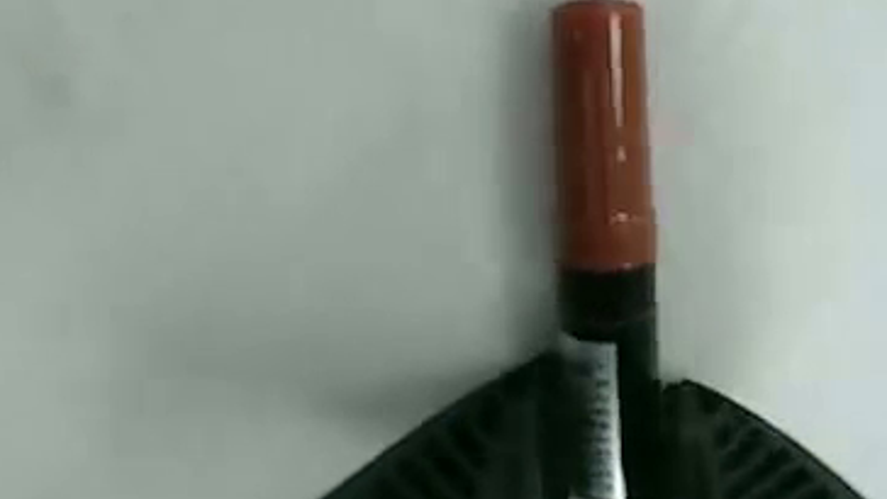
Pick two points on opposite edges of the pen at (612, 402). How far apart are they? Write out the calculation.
Physical span ≈ 1.1 cm
Edge pixels: (568, 404), (658, 401)
Span in pixels = √((658 - 568)² + (404 - 401)²) = 90 px
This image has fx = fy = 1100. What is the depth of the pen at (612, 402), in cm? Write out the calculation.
Distance from the camera = focal length · physical span / span in pixels = 1100 · 1.1 / 90 = 13.4 cm
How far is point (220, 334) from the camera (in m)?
0.149
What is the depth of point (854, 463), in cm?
16.7
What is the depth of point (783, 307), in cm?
15.8
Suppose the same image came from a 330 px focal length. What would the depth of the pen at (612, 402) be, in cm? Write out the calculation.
Distance from the camera = focal length · physical span / span in pixels = 330 · 1.1 / 90 = 4.0 cm
